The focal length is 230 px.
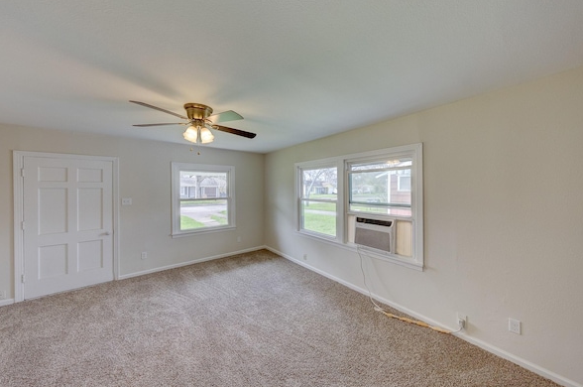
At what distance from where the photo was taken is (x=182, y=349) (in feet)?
7.08

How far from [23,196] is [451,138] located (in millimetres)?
5252

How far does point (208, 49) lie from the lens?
53.7 inches

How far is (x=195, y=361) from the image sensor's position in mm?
2007

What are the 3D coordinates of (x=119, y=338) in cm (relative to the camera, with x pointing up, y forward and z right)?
(-143, 232, -169)

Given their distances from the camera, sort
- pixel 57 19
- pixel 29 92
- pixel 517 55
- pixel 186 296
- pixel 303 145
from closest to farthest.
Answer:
pixel 57 19 → pixel 517 55 → pixel 29 92 → pixel 186 296 → pixel 303 145

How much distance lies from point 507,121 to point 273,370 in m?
2.85

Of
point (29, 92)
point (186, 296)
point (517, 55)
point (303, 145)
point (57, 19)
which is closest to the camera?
point (57, 19)

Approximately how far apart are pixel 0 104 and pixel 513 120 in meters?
4.71

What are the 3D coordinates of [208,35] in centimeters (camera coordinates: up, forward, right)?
(86, 124, -44)

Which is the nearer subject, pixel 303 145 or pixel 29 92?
pixel 29 92

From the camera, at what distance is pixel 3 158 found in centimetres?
303

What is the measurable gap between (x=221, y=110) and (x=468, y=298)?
10.1 ft

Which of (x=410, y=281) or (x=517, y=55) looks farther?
(x=410, y=281)

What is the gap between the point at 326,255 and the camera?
375 cm

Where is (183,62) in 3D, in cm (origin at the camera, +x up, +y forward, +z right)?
(86, 150, -70)

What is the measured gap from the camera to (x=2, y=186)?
3032 millimetres

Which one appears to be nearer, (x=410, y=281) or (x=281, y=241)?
(x=410, y=281)

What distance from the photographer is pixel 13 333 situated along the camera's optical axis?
2.43 meters

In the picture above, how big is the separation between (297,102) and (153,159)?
311 centimetres

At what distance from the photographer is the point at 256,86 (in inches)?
73.4

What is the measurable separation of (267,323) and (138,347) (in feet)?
3.98

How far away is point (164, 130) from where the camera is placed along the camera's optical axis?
3263 mm
